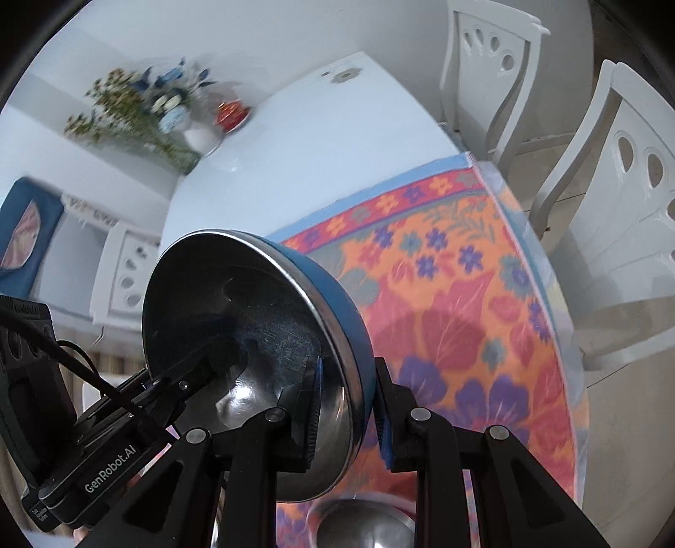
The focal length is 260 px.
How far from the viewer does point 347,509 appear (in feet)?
0.536

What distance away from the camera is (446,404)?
22.1 cm

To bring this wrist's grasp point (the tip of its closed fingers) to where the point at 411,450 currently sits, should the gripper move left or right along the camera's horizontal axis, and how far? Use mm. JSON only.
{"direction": "right", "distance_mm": 20}

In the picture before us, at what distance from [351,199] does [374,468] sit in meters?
0.340

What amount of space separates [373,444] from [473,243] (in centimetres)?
23.9

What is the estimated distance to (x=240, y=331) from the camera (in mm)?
141

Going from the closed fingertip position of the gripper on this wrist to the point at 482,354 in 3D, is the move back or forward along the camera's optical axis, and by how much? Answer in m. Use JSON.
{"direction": "forward", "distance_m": 0.089}

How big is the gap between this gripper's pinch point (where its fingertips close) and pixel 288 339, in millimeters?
32

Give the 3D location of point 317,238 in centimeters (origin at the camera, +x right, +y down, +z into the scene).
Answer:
(-3.1, -8.3, 35.0)

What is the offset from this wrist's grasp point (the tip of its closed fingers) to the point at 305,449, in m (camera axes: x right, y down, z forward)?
(-0.011, 0.007, -0.064)

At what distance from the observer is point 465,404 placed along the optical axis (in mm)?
212

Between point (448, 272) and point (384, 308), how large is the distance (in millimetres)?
79

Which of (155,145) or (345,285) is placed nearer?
(345,285)

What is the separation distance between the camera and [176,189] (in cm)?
73.7

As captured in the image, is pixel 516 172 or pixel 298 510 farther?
pixel 516 172

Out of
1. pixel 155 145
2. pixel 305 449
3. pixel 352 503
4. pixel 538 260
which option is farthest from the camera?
pixel 155 145

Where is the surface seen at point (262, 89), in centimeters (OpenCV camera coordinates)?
(-25.0, -67.5, 60.6)

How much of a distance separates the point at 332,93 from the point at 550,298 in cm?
61.5

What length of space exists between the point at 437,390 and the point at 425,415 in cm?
18.1

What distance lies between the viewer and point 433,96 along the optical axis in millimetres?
673

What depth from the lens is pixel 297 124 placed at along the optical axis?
0.492 m

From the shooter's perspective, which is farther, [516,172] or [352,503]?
[516,172]

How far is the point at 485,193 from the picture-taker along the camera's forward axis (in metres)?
0.255

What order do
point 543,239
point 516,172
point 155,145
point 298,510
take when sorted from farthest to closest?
point 516,172 > point 155,145 > point 543,239 > point 298,510

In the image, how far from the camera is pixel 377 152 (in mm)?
359

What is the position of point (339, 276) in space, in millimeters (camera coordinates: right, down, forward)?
(0, -27, 315)

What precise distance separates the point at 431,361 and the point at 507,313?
9.0 cm
